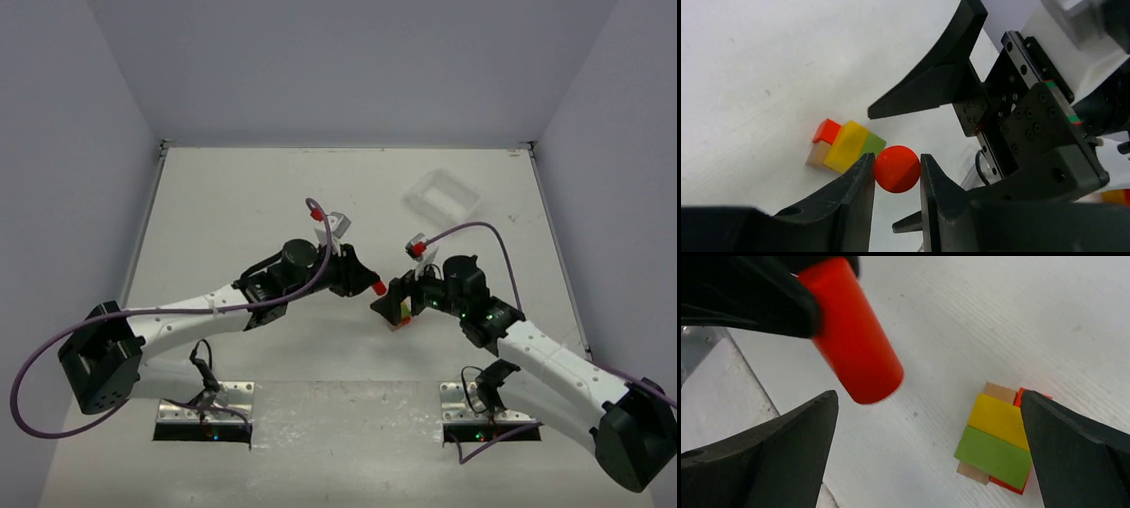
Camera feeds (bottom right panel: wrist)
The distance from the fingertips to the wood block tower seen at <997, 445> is 3 inches.
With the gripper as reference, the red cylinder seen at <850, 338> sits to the left.
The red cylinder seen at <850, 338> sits 4 inches from the camera.
